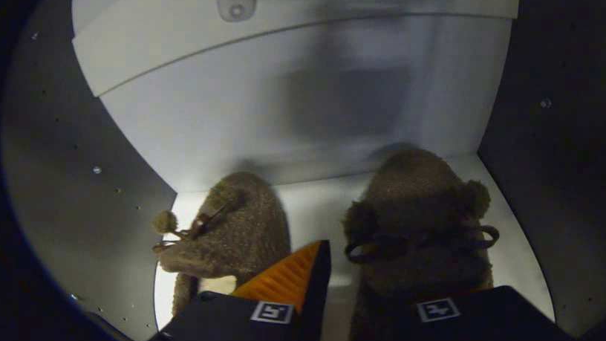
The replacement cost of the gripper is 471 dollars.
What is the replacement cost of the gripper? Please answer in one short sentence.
The replacement cost of the gripper is 471 dollars.
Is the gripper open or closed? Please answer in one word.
Open
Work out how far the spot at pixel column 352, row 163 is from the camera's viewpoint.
215 mm, roughly.
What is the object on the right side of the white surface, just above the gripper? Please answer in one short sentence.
It is a fuzzy brown item resembling a slipper, with a dark bow.
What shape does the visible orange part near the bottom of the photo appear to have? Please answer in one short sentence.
The orange part appears roughly triangular.
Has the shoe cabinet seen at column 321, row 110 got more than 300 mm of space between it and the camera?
no
